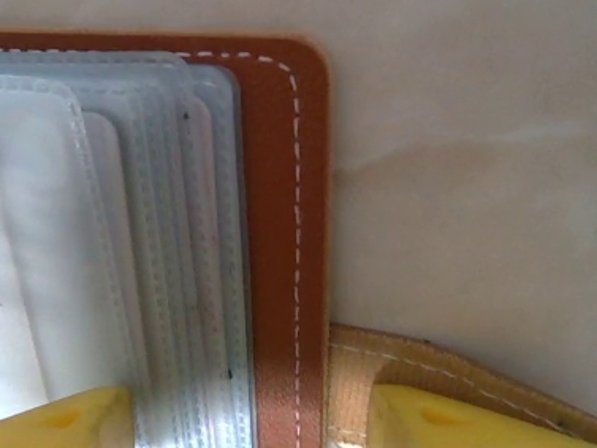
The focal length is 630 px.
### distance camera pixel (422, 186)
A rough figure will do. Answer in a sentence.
Pixel (422, 186) has a depth from the camera of 0.08 metres.

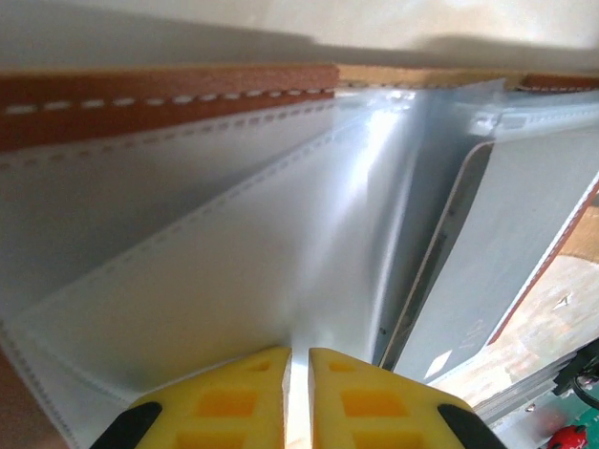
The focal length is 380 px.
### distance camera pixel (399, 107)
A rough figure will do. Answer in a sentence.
Pixel (399, 107) has a depth from the camera of 0.06 metres.

